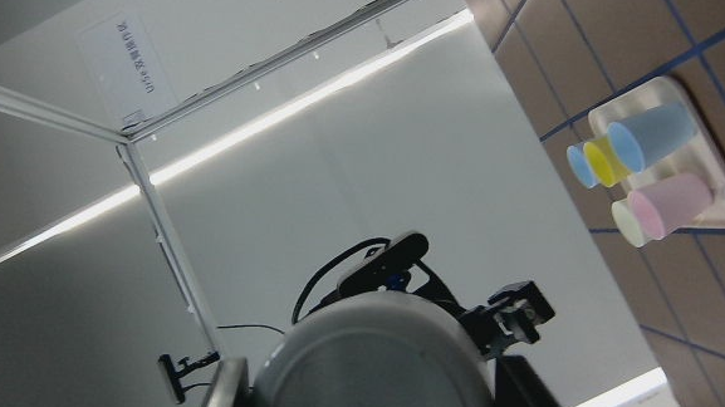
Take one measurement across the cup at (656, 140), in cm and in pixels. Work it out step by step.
Real size ≈ 6.2 cm
Opposite edges: (641, 114), (665, 155)
Size in the image = √((665 - 641)² + (155 - 114)²) = 48 px
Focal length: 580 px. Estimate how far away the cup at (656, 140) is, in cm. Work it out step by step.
Depth = focal length × real size / size in the image = 580 × 6.2 / 48 = 74.9 cm
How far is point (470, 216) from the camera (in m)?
2.43
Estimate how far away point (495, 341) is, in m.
0.35
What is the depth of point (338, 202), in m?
2.48
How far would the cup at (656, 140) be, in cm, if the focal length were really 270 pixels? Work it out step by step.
Depth = focal length × real size / size in the image = 270 × 6.2 / 48 = 34.9 cm
